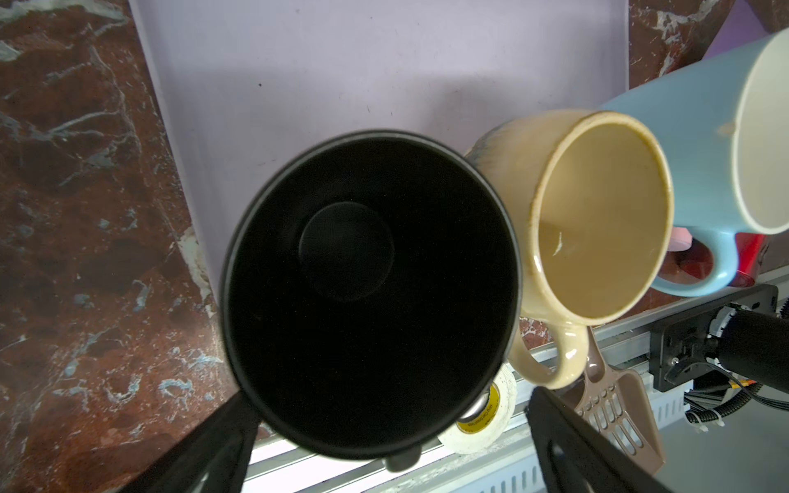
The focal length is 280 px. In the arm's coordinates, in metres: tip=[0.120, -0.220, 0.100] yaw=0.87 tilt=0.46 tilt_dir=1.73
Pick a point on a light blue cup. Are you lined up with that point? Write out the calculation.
Light blue cup: pixel (713, 110)
Spot straight below the gripper: (390, 405)
Error right in the image ≈ 0.139 m
Error up in the image ≈ 0.100 m
Image right, in the arm's axes = (cos(yaw), sin(yaw)) = (cos(0.87), sin(0.87)) = (0.645, 0.764)
Image up, in the arm's axes = (-sin(yaw), cos(yaw)) = (-0.764, 0.645)
Move = error right × image right + error up × image up = 0.139 × (0.645, 0.764) + 0.100 × (-0.764, 0.645) = (0.013, 0.171) m
Goal = tip + move = (0.120, -0.220) + (0.013, 0.171) = (0.133, -0.049) m
Distance to move = √(0.013² + 0.171²) = 0.171 m
Lined up (within 0.02 m)? 0.171 ≥ 0.02, so no
